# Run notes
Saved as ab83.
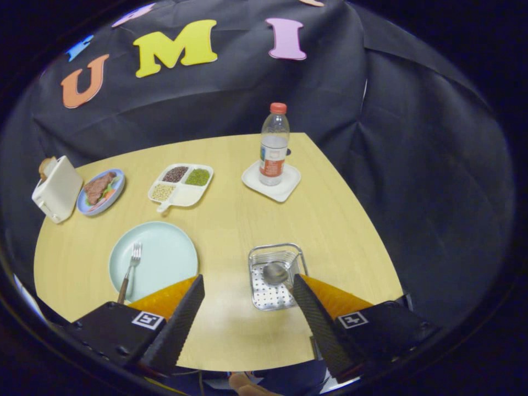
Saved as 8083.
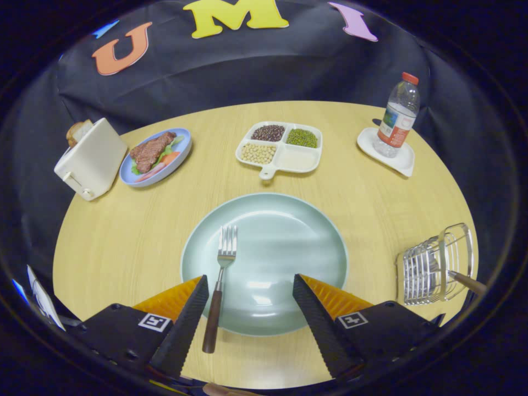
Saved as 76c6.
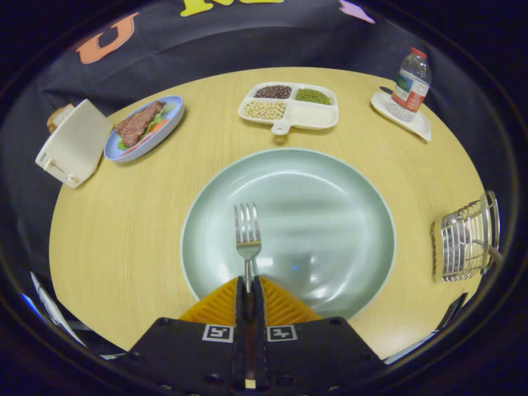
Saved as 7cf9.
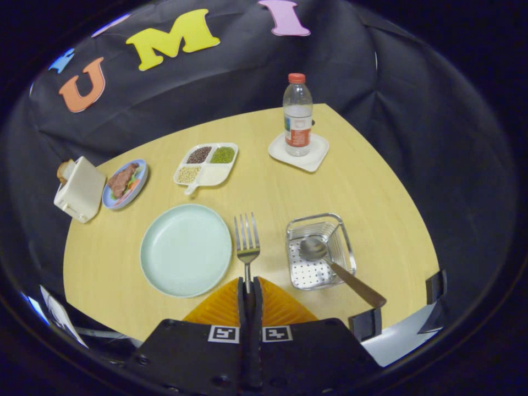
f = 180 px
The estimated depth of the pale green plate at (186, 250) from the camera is 12.1 inches.
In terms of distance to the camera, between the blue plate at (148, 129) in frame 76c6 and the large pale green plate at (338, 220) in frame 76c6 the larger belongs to the blue plate.
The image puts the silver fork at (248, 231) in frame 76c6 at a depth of 6.8 inches.
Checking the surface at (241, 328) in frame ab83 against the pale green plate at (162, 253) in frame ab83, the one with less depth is the surface at (241, 328) in frame ab83.
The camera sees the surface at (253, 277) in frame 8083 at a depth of 7.9 inches.
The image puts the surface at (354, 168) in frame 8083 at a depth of 12.0 inches.
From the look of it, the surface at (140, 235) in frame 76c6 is 7.5 inches from the camera.
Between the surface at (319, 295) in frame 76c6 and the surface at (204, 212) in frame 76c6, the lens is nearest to the surface at (319, 295) in frame 76c6.
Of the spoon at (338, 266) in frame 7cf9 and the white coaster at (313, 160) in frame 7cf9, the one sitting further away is the white coaster.
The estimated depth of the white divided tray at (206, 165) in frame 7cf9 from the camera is 17.0 inches.
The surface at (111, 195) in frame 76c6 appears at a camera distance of 9.0 inches.
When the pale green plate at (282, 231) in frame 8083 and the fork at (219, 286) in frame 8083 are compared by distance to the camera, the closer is the fork.
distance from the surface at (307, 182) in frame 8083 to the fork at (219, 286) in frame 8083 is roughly 8.9 inches
